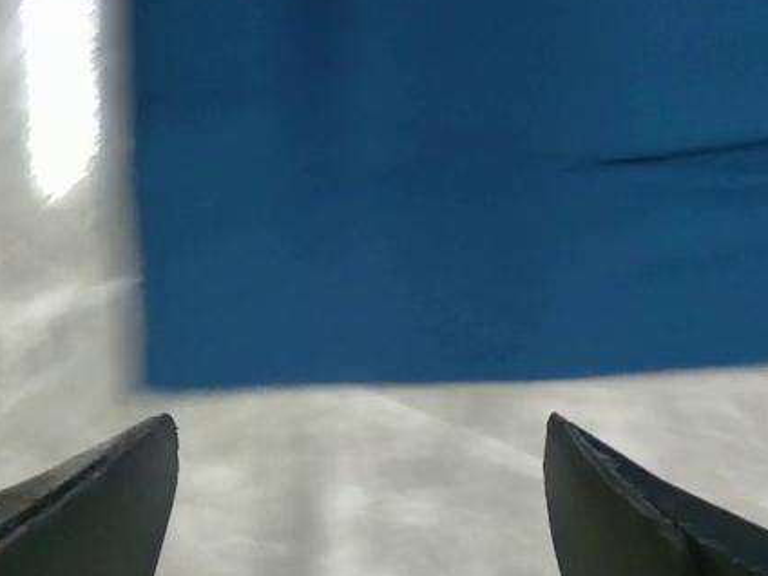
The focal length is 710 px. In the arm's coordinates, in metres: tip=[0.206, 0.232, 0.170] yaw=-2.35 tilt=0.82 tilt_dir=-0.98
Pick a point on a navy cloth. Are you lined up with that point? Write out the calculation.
Navy cloth: pixel (442, 151)
Spot straight below the gripper: (298, 362)
Error right in the picture ≈ 0.061 m
Error up in the picture ≈ 0.089 m
Picture right, in the arm's axes = (cos(yaw), sin(yaw)) = (cos(-2.35), sin(-2.35)) = (-0.703, -0.711)
Picture up, in the arm's axes = (-sin(yaw), cos(yaw)) = (0.711, -0.703)
Move = error right × picture right + error up × picture up = 0.061 × (-0.703, -0.711) + 0.089 × (0.711, -0.703) = (0.020, -0.106) m
New position = tip + move = (0.206, 0.232) + (0.020, -0.106) = (0.226, 0.126) m
Distance to move = √(0.020² + (-0.106)²) = 0.108 m
Lined up (within 0.02 m)? 0.108 ≥ 0.02, so no
